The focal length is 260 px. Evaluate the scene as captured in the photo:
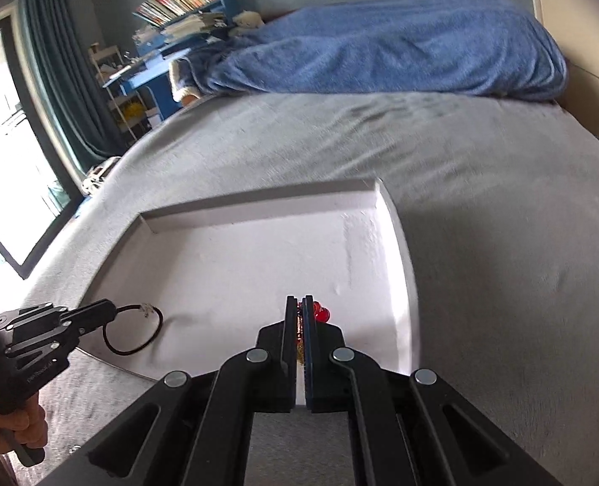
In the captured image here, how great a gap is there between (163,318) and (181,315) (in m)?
0.020

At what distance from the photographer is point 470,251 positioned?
195mm

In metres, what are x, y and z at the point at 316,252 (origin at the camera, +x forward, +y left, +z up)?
(0.228, -0.015, -0.009)

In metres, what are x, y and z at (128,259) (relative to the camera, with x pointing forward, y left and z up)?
(0.267, 0.208, -0.020)

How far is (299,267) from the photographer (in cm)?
22.1

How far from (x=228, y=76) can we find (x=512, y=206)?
0.913 m

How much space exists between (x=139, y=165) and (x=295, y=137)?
38.6 cm

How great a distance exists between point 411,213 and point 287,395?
0.226 metres

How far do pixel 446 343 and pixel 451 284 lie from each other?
51mm

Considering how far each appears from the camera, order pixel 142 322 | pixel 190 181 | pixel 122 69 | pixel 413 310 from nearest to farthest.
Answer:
pixel 413 310
pixel 142 322
pixel 190 181
pixel 122 69

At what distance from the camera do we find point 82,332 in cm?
14.1

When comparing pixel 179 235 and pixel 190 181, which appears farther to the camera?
pixel 190 181

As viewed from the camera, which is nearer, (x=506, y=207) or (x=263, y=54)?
(x=506, y=207)

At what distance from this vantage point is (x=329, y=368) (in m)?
0.076

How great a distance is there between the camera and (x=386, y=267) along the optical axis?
0.200 m

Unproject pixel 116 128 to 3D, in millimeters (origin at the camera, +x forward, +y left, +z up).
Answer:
(1535, 1457, 915)

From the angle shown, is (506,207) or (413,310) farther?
(506,207)

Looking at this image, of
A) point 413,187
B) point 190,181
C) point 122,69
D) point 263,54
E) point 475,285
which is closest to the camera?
point 475,285

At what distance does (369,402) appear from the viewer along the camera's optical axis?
0.187ft

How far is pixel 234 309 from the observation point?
0.669 feet

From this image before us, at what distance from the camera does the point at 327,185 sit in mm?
243

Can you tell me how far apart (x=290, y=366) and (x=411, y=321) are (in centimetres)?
8.8

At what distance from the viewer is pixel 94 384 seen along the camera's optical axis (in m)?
0.164
